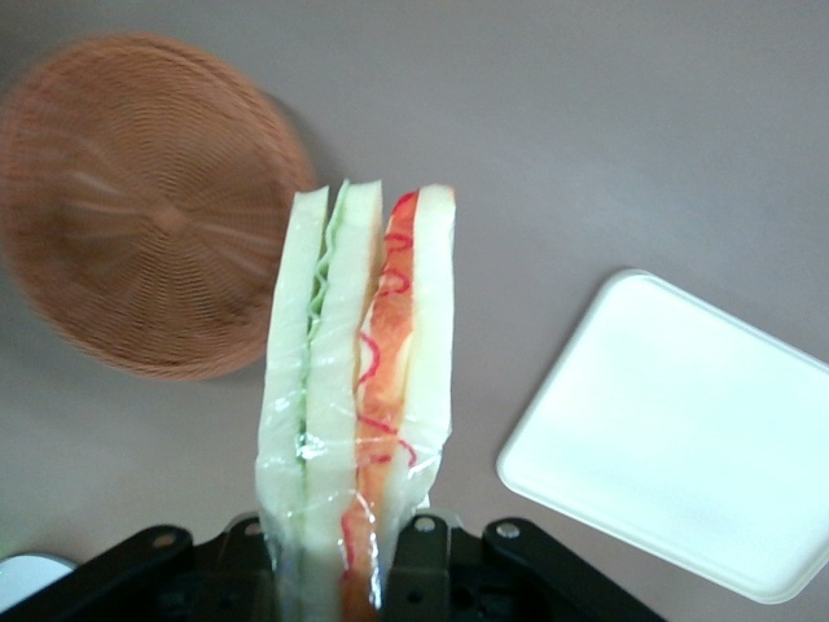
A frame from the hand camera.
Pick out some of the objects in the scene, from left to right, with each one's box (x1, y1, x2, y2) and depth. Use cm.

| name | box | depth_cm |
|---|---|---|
| brown wicker basket | [0, 35, 315, 380] | 46.4 |
| white rectangular tray | [497, 271, 829, 604] | 52.0 |

